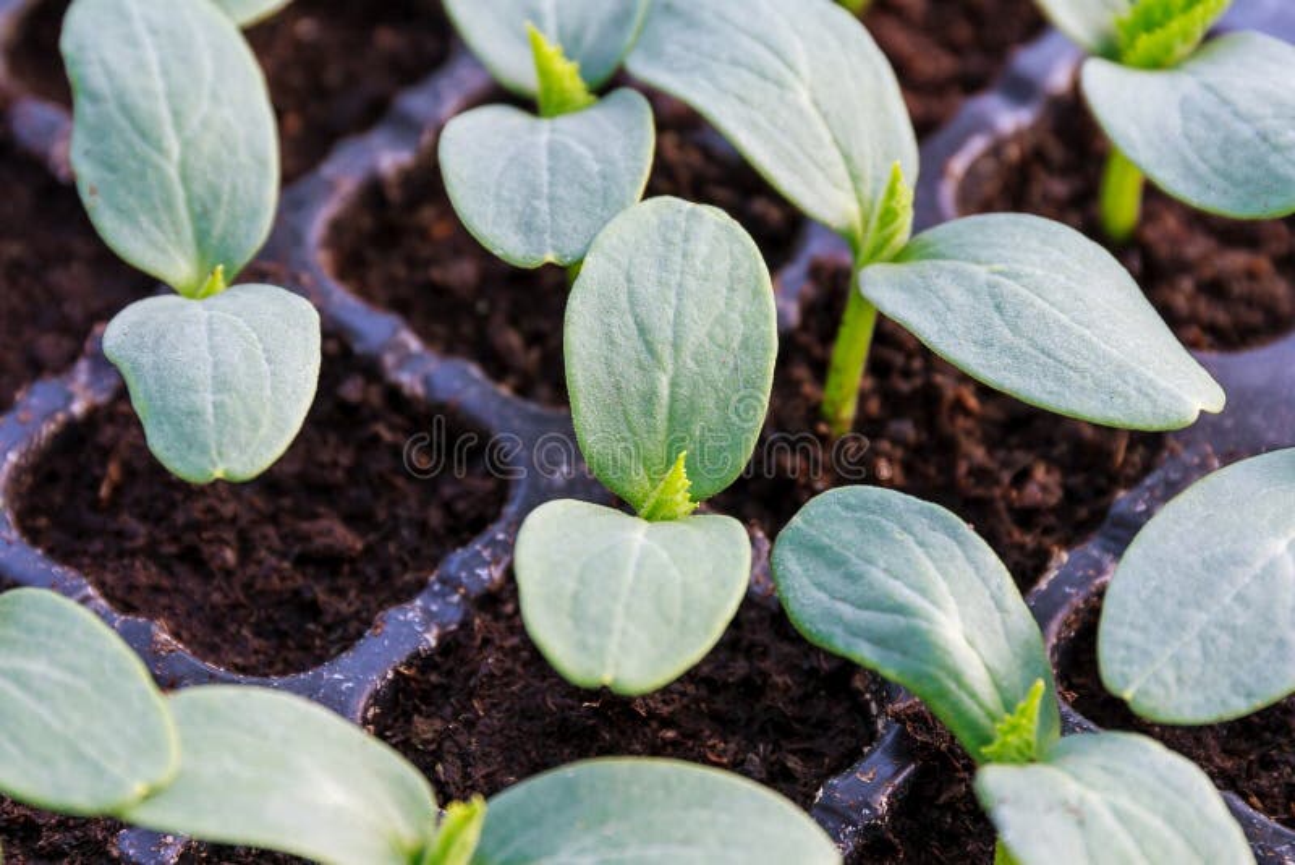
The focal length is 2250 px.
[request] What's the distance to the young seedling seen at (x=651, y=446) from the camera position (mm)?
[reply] 237 millimeters
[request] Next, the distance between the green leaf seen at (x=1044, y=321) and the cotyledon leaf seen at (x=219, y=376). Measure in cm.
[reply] 8.7 centimeters
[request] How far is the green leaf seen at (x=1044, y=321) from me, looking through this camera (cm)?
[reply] 23.9 centimeters
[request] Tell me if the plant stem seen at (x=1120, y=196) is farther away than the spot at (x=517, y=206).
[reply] yes
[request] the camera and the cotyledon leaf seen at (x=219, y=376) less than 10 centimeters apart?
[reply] no
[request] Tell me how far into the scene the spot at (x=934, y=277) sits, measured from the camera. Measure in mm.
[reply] 246 millimeters
